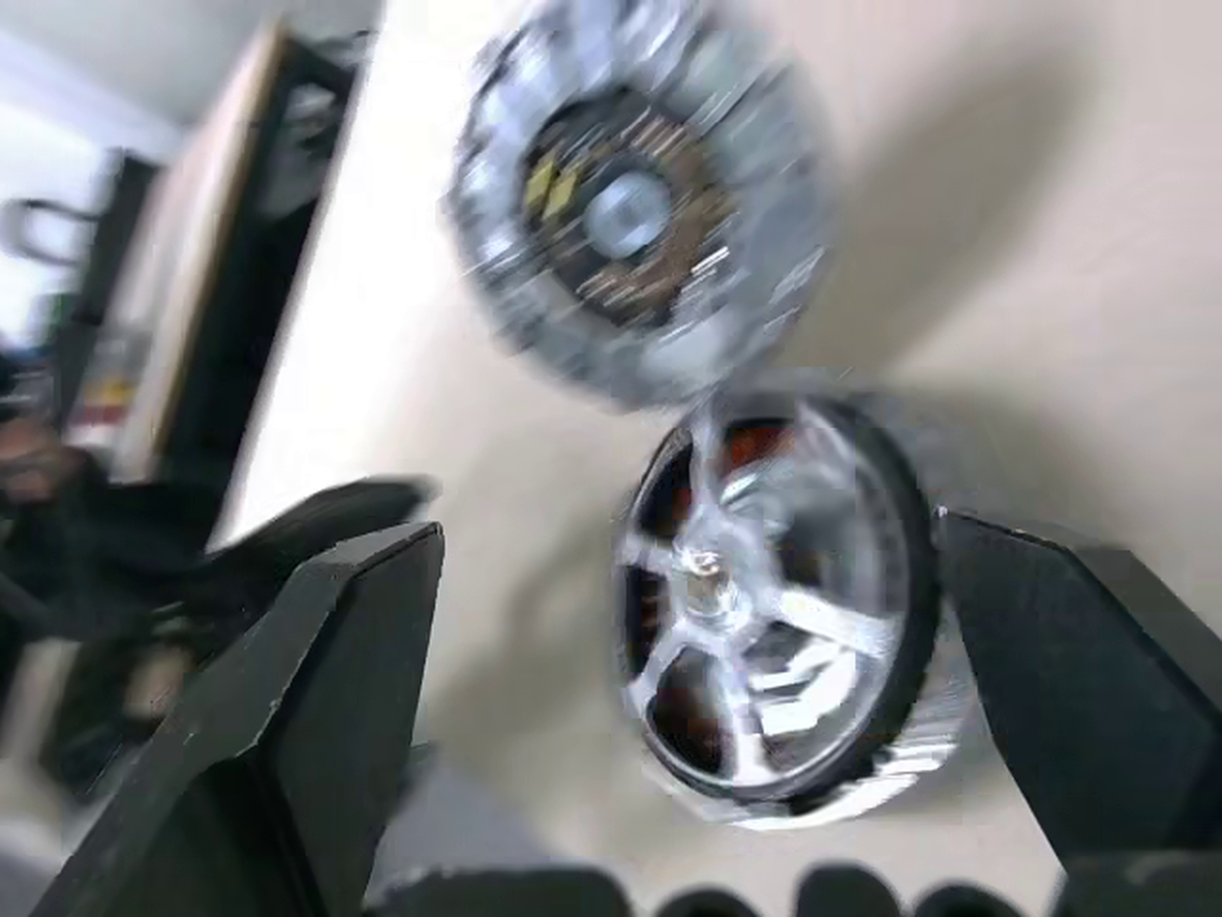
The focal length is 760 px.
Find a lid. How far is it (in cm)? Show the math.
Pixel: (638, 201)
Endpoints: (449, 204), (825, 204)
Apparent span = 825 - 449 = 376 px
Physical span ≈ 8.6 cm
Distance = focal length * physical span / apparent span = 760 * 8.6 / 376 = 17.4 cm
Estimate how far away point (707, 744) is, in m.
0.15
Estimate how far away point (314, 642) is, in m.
0.07
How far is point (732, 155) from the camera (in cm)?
15.5
